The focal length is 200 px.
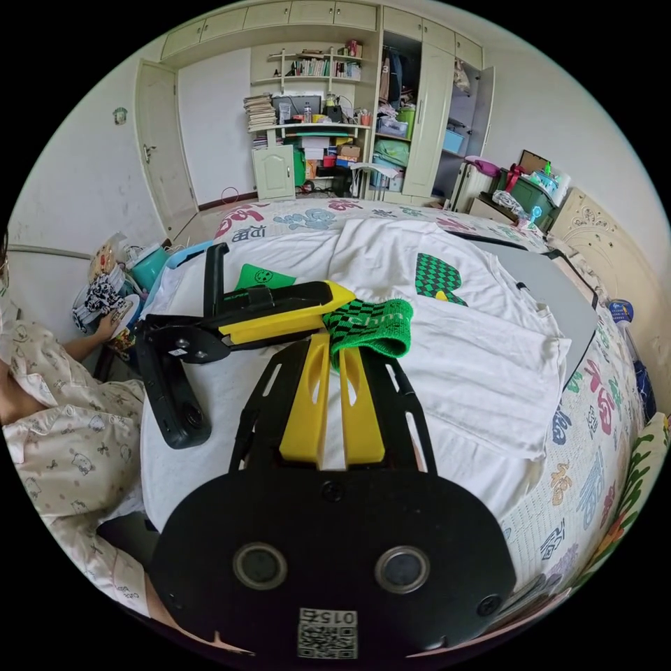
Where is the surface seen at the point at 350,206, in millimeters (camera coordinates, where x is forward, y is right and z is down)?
(736, 68, -567)

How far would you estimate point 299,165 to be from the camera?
6.836ft

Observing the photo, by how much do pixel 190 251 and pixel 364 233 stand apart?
3.982 ft

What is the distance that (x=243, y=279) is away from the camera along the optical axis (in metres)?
0.308

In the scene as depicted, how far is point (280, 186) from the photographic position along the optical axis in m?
2.145

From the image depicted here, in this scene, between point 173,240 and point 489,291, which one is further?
point 173,240

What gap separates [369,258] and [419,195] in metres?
3.223

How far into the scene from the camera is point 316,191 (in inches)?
109.43

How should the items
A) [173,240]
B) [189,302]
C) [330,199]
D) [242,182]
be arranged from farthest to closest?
1. [242,182]
2. [173,240]
3. [330,199]
4. [189,302]

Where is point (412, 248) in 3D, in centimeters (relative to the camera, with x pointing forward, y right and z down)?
(47.8, 21.2, -24.4)

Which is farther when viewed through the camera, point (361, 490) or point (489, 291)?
point (489, 291)

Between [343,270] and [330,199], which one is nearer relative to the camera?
[343,270]

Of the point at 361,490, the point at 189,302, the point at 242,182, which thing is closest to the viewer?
the point at 361,490

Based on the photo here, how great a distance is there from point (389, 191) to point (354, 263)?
9.957ft

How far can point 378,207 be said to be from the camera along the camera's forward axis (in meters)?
0.768

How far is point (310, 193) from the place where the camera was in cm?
270.7

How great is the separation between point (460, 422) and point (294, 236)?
560mm

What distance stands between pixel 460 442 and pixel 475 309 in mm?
265

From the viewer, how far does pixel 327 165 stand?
227.0 cm

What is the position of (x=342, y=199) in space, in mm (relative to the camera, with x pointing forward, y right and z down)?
(795, 35, -654)

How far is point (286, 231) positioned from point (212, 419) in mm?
581

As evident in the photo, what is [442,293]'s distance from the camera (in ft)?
1.231

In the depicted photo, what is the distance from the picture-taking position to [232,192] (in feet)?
8.264
